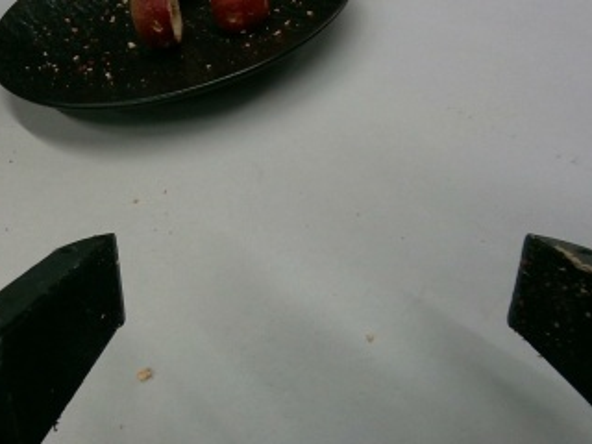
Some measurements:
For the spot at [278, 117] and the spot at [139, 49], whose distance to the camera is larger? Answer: Between the spot at [278, 117] and the spot at [139, 49], the more distant from the lens is the spot at [139, 49].
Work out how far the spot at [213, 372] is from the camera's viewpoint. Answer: The spot at [213, 372] is at a depth of 4.7 inches.
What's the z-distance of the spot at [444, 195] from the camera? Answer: The depth of the spot at [444, 195] is 5.9 inches.
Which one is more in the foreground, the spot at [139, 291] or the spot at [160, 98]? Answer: The nearer to the camera, of the spot at [139, 291] and the spot at [160, 98], is the spot at [139, 291].
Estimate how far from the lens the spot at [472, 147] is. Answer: From where the picture was taken, the spot at [472, 147] is about 6.4 inches away.
